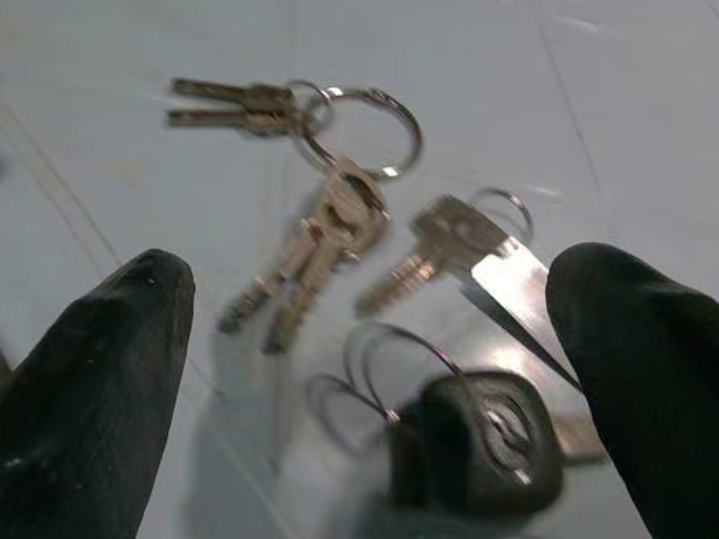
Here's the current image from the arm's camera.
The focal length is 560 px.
Has point <592, 330> got more than 4.8 cm of space between it and the camera? Reply YES or NO.
YES
Please compare point <40, 372> and the black fob located at <481, 445> and say which is nearer to the camera.
Point <40, 372>
Between point <65, 64> and point <271, 394>, what's closest to the camera?
Point <271, 394>
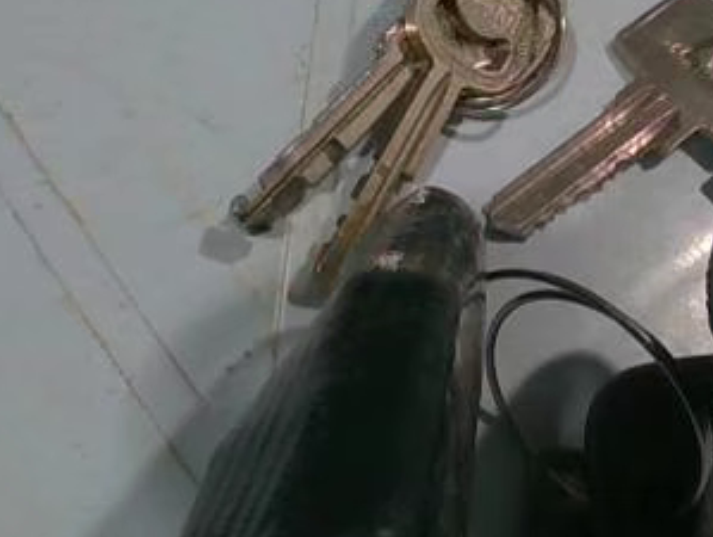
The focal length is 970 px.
Has point <382, 416> got more than 3 cm of space between it and the camera? Reply YES or NO.
YES
Please compare the small black fob located at <661, 495> and point <392, 387> and say which is nearer to the camera.
Point <392, 387>
Between point <621, 70> and point <89, 402>, what's closest to the camera?
Point <89, 402>
